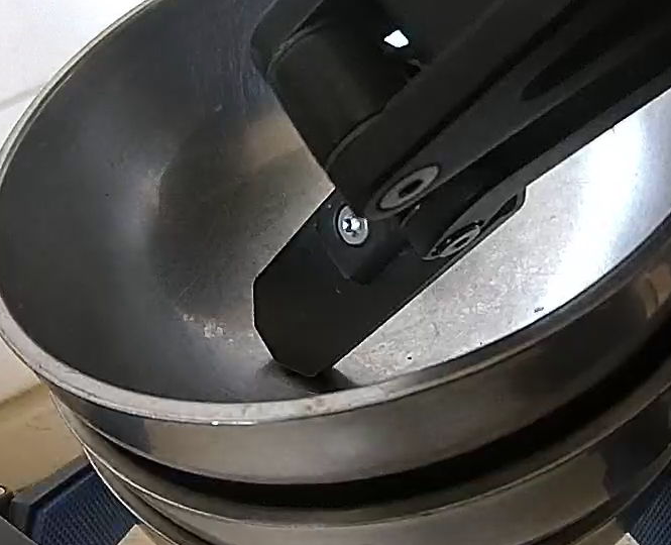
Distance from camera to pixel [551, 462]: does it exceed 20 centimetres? No.
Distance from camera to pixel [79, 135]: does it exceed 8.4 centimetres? Yes.
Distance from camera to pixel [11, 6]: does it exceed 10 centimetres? Yes.
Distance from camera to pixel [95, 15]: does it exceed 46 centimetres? No.
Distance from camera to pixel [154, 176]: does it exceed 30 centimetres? No.
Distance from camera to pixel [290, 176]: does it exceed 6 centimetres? Yes.
